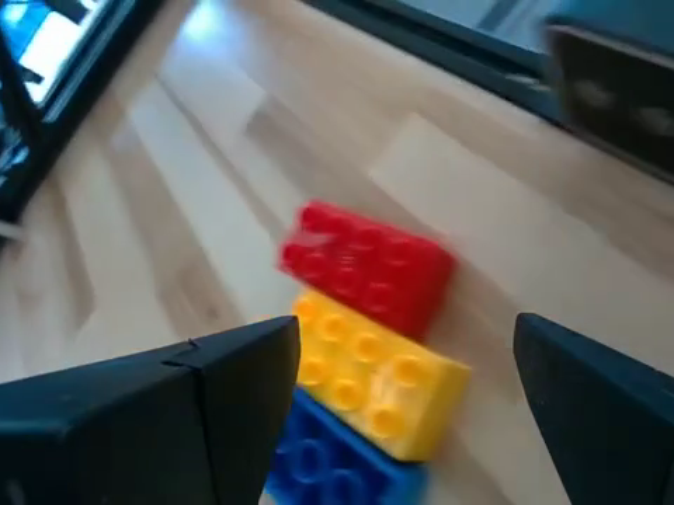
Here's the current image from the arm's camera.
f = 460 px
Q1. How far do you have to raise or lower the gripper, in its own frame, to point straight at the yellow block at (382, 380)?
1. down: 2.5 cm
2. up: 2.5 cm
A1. 1. down: 2.5 cm

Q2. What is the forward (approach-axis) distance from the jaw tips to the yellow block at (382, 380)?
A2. 1.7 cm.

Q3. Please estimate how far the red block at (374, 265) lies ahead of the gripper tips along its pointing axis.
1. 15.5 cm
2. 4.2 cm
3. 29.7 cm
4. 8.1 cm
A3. 2. 4.2 cm

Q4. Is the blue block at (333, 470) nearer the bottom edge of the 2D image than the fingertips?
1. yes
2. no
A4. 1. yes

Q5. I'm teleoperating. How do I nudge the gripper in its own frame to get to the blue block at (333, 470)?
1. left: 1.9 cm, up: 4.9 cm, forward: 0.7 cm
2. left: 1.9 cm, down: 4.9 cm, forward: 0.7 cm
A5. 2. left: 1.9 cm, down: 4.9 cm, forward: 0.7 cm

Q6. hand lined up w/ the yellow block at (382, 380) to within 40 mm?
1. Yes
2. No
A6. 1. Yes

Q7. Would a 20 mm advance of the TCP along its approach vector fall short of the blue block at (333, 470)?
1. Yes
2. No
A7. 2. No

